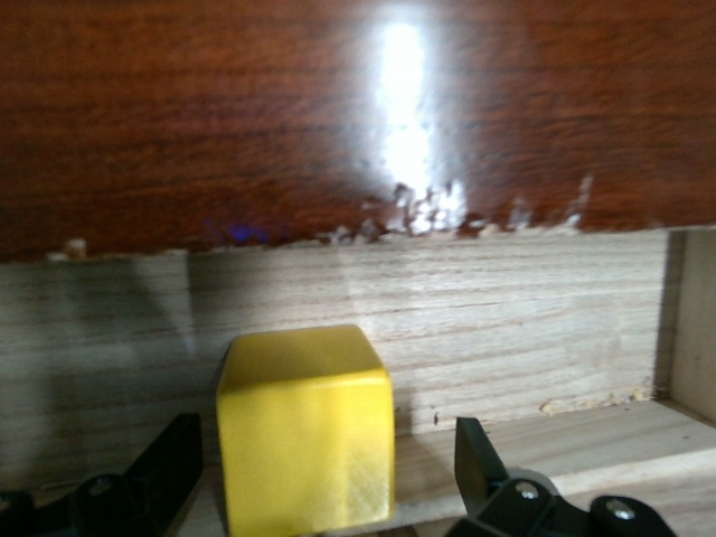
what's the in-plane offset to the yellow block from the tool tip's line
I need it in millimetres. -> For the TCP to aim directly at the yellow block, the required in-plane correction is 5 mm to the left and 28 mm up.
